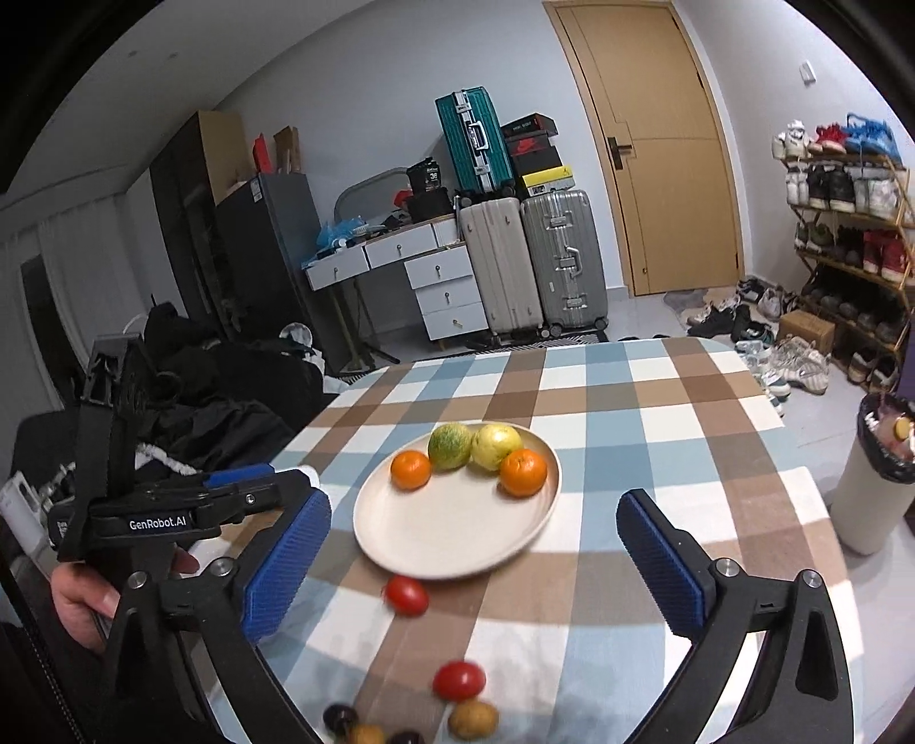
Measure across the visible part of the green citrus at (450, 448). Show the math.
Physical span ~ 4.9 cm
Edge pixels: (450, 423), (450, 470)
Span in the image = 470 - 423 = 47 px
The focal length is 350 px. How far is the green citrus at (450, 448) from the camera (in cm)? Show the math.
Distance from the camera = focal length * physical span / span in the image = 350 * 4.9 / 47 = 36.5 cm
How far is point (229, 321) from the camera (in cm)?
215.6
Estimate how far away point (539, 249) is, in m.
1.58
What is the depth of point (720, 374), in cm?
38.5
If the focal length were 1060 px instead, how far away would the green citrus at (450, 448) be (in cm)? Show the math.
Distance from the camera = focal length * physical span / span in the image = 1060 * 4.9 / 47 = 110.5 cm
